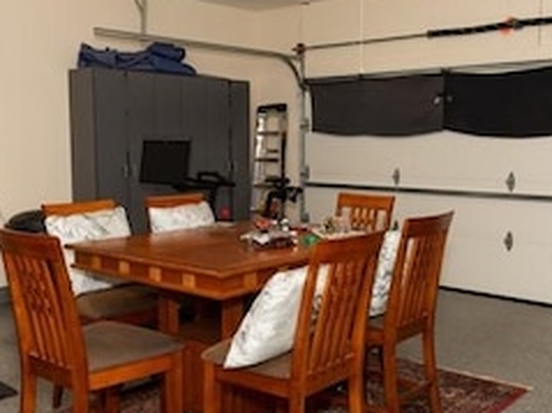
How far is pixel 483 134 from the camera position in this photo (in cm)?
561

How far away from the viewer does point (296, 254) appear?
2831mm

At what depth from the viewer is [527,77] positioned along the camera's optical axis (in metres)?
5.27

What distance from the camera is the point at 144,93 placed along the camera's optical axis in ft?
19.3

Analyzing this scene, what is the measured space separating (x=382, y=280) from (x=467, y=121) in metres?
3.15

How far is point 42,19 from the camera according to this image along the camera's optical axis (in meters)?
5.59

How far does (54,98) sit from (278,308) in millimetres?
4168

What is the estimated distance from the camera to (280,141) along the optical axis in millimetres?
7274

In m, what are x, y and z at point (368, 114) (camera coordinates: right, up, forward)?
(0.92, 0.91, 6.42)

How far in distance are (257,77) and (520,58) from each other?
304 cm

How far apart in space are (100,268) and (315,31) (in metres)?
4.57

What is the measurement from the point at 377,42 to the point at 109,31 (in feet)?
8.21

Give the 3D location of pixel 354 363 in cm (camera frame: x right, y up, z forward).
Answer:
(31, -60, 252)

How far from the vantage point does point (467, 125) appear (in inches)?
224

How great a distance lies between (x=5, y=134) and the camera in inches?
215

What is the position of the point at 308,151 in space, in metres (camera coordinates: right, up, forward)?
(0.37, 0.60, 7.08)

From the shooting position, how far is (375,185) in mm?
6470

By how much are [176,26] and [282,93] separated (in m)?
1.38
